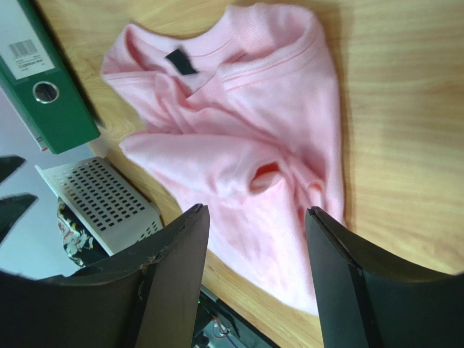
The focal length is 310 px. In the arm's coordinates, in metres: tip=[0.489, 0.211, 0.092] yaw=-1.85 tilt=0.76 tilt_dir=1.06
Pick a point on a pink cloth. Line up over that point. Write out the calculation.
Pink cloth: at (237, 145)
Going straight down, the gripper lands at: (322, 154)
Offset right in the picture ~ -0.049 m
Offset up in the picture ~ -0.007 m, after correcting for the viewing angle (in raw pixels, the point is above the landing spot)
Picture right, in the arm's axes = (cos(yaw), sin(yaw)) = (cos(-1.85), sin(-1.85)) = (-0.276, -0.961)
Picture up, in the arm's axes = (-sin(yaw), cos(yaw)) = (0.961, -0.276)
Move = offset right * picture right + offset up * picture up = -0.049 * (-0.276, -0.961) + (-0.007) * (0.961, -0.276) = (0.007, 0.049) m
Target = tip + move = (0.489, 0.211) + (0.007, 0.049) = (0.496, 0.260) m
Distance to move = sqrt(0.007**2 + 0.049**2) = 0.049 m
Lined up before the move (within 0.02 m)? 0.049 >= 0.02, so no
